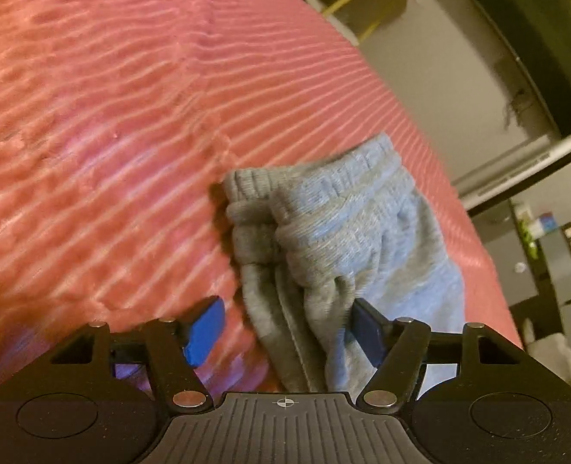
range to the bedspread @ (89, 114): 0.14 meters
the point at (471, 216) z distance from camera: 1.51 meters
camera distance difference the point at (487, 153) vs the point at (23, 306): 1.45 meters
depth separation the point at (217, 219) to the point at (496, 7): 0.91 meters
distance from camera to the point at (99, 92): 0.14 meters
